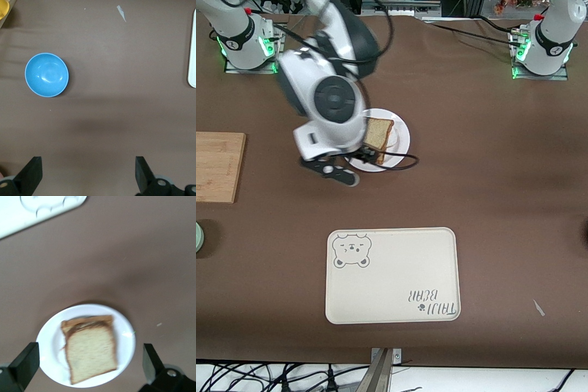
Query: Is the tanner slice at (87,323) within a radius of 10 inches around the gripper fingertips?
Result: yes
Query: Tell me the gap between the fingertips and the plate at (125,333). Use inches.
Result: 10.3 inches
